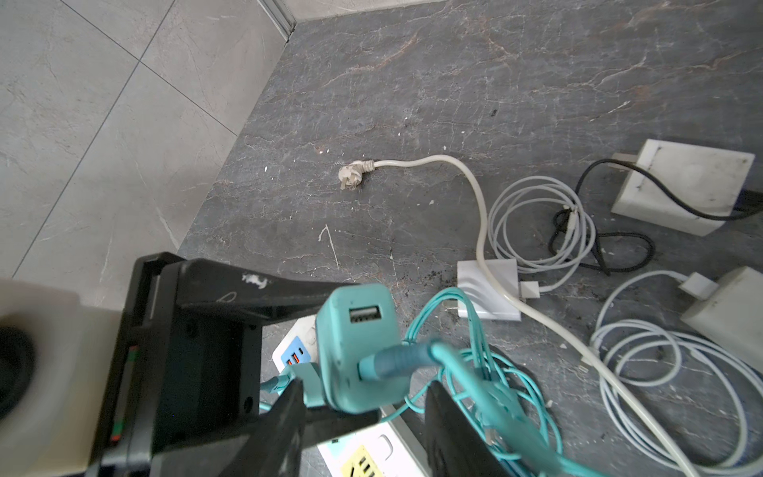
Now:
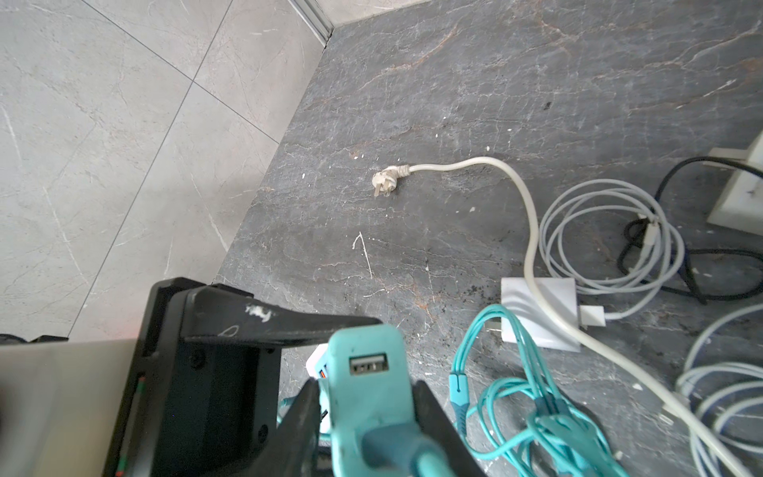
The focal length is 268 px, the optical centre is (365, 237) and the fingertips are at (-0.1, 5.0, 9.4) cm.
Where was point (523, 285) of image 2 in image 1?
[475, 266]
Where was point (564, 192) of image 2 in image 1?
[508, 187]
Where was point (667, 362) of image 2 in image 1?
[584, 324]
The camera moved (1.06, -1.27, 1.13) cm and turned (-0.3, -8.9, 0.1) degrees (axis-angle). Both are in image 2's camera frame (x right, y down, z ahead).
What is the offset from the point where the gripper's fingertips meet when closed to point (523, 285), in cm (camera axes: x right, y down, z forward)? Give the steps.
In image 1: (475, 266)
Lens distortion: small
Corrected for the turn = (475, 266) rotated by (0.3, 8.9, -0.1) degrees = (527, 267)
Disparity in y = 267 - 285 = -18 px
Pixels from centre = 267 - 237 = 30 px
Depth = (focal length · move down - pixels from centre · move ahead) / disparity = (268 · (-1.27) - 30 · 1.13) / (-18) = (-340.36 - 33.9) / (-18) = -374.26 / (-18) = 20.8 cm
Right of the camera ≈ 12.4 cm
Down from the camera ≈ 3.5 cm
From the fingertips = (right, down, depth) - fingertips = (12.4, 3.5, 20.8) - (-0.1, 5.0, 9.4) = (12.5, -1.5, 11.4) cm
Between the fingers? no
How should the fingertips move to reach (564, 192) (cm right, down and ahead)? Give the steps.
In image 1: (508, 187)
Lens distortion: small
Corrected for the turn = (508, 187) rotated by (0.3, 8.9, -0.1) degrees = (567, 180)
Disparity in y = 180 - 192 = -12 px
Pixels from centre = 180 - 237 = -57 px
Depth = (focal length · move down - pixels from centre · move ahead) / disparity = (268 · (-1.27) - (-57) · 1.13) / (-12) = (-340.36 - (-64.41)) / (-12) = -275.95 / (-12) = 23.0 cm
Right of the camera ≈ 17.2 cm
Down from the camera ≈ -3.6 cm
From the fingertips = (right, down, depth) - fingertips = (17.2, -3.6, 23.0) - (-0.1, 5.0, 9.4) = (17.3, -8.6, 13.6) cm
Between the fingers? no
